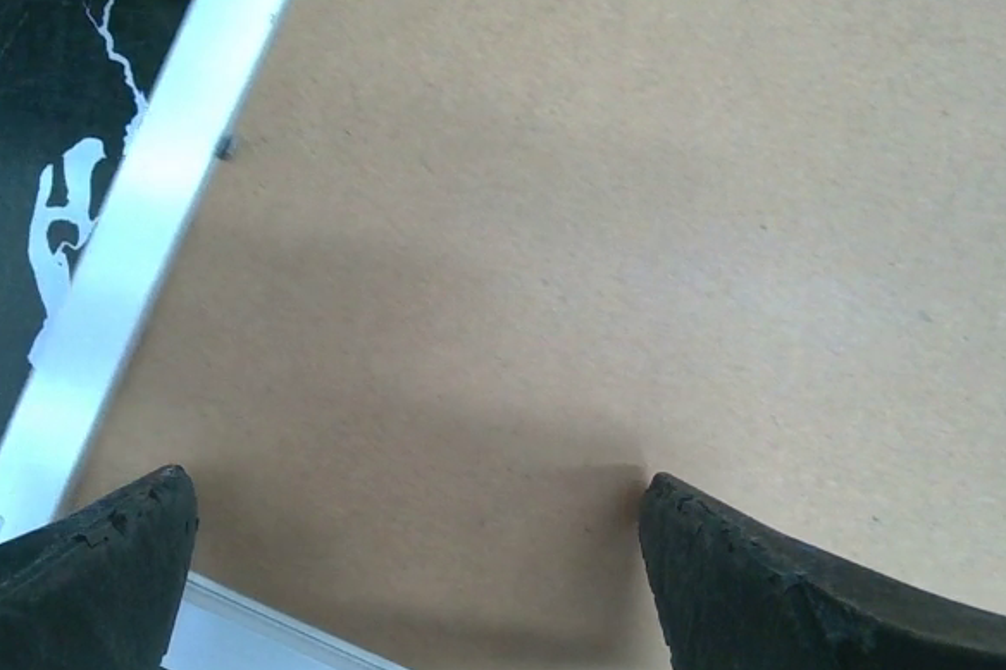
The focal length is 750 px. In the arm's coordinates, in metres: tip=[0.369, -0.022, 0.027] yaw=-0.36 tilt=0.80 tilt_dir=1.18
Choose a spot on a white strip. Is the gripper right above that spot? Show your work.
White strip: pixel (90, 338)
Going straight down, the gripper lands at: (416, 477)
Error right in the picture ~ -0.069 m
Error up in the picture ~ 0.030 m
Picture right, in the arm's axes = (cos(yaw), sin(yaw)) = (cos(-0.36), sin(-0.36)) = (0.936, -0.352)
Picture up, in the arm's axes = (-sin(yaw), cos(yaw)) = (0.352, 0.936)
Move = error right * picture right + error up * picture up = -0.069 * (0.936, -0.352) + 0.030 * (0.352, 0.936) = (-0.054, 0.052) m
New position = tip + move = (0.369, -0.022) + (-0.054, 0.052) = (0.315, 0.030) m
Length of the move = sqrt((-0.054)**2 + 0.052**2) = 0.075 m
Lined up (within 0.02 m)? 0.075 >= 0.02, so no
